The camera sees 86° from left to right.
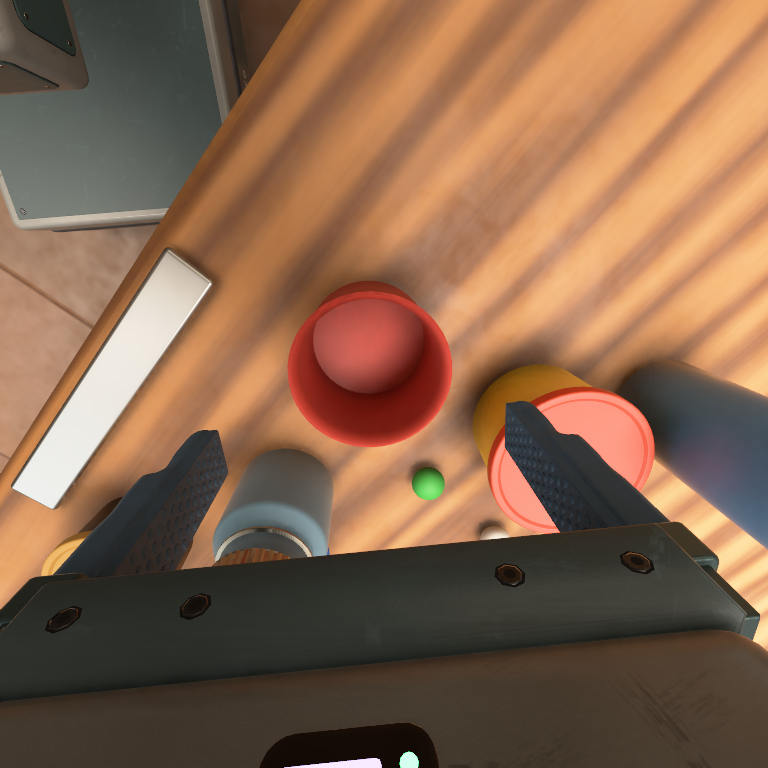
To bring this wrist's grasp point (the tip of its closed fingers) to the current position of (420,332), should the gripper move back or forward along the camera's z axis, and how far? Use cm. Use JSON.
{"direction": "forward", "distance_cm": 15.2}

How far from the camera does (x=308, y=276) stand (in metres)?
0.298

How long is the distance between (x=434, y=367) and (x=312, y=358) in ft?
0.300

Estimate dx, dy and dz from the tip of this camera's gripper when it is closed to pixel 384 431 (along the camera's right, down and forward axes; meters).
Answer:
(0.008, 0.010, 0.106)

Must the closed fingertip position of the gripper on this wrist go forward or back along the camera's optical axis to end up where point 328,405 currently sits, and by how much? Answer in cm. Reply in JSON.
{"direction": "forward", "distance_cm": 12.0}

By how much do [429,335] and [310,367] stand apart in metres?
0.086

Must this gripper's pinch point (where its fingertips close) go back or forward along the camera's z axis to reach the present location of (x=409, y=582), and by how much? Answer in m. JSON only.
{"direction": "back", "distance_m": 0.096}

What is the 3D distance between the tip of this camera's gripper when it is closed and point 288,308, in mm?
175

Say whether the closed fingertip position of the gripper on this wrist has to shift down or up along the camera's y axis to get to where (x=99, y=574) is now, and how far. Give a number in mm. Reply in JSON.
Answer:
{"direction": "down", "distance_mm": 21}

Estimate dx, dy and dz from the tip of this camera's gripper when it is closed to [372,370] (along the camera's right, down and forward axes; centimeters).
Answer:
(-0.2, -3.2, 16.1)

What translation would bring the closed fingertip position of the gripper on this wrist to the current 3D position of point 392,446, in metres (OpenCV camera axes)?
(0.015, 0.032, 0.189)

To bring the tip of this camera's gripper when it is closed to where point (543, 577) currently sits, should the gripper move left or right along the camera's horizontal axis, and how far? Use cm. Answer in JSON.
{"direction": "right", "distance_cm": 3.3}

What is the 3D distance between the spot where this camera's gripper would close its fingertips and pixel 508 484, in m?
0.159

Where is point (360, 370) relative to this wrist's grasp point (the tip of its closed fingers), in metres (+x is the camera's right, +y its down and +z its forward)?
(-0.011, -0.032, 0.160)

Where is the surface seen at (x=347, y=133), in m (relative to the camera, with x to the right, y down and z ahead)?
(-0.024, -0.163, 0.268)

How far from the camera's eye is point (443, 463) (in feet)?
1.181

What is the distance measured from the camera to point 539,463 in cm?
12.9

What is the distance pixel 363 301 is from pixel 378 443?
0.355ft

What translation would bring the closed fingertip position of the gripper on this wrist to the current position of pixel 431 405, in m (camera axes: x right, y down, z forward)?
(0.037, -0.008, 0.097)

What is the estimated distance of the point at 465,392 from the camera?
0.337 meters
